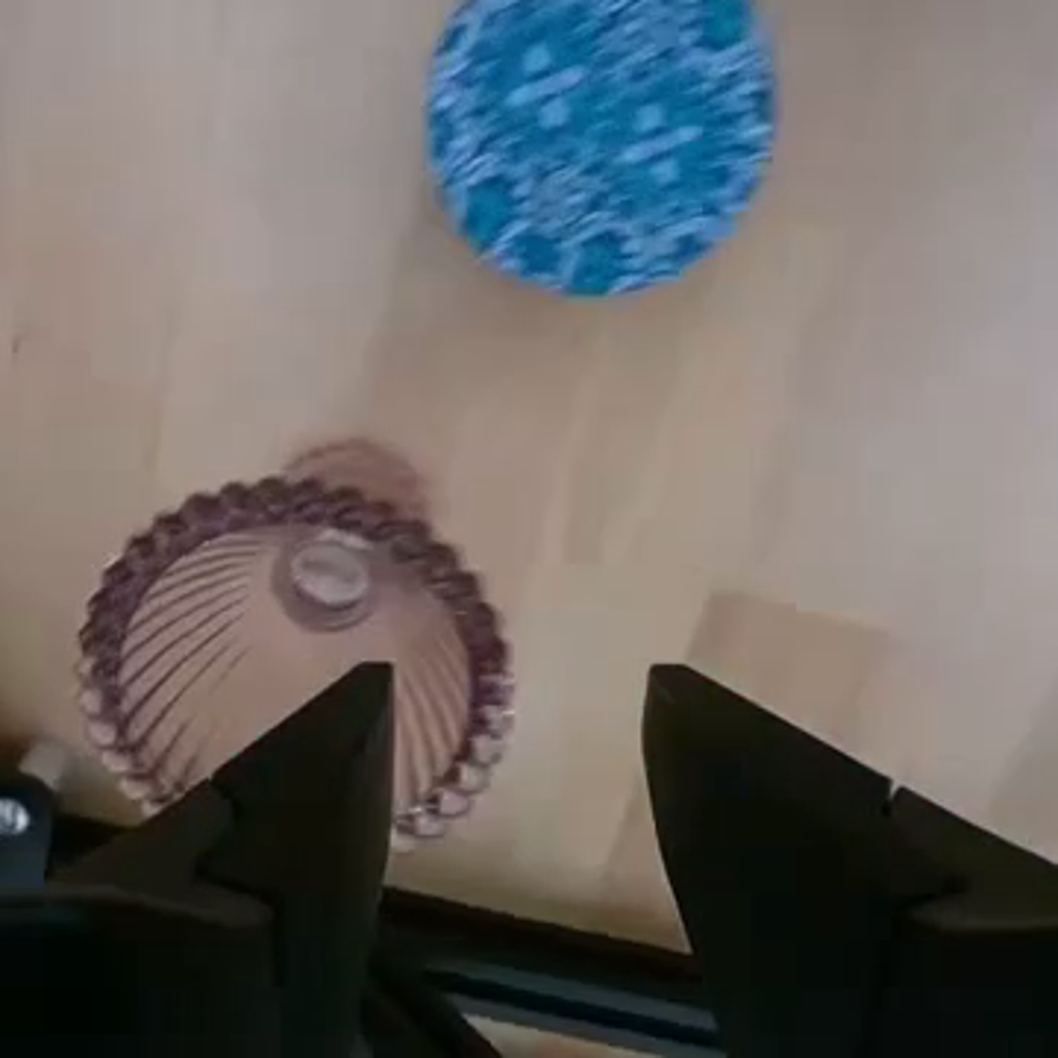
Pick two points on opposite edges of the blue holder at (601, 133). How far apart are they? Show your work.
Physical size: about 6.0 cm
Edges: (430, 148), (768, 148)
Size in the image = 768 - 430 = 338 px
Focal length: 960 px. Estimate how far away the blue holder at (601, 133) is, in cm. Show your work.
Depth = focal length * physical size / size in the image = 960 * 6.0 / 338 = 17.0 cm
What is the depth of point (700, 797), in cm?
8.8
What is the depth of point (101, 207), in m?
0.208
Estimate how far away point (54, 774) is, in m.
0.252
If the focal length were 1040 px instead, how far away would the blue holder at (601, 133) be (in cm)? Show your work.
Depth = focal length * physical size / size in the image = 1040 * 6.0 / 338 = 18.5 cm
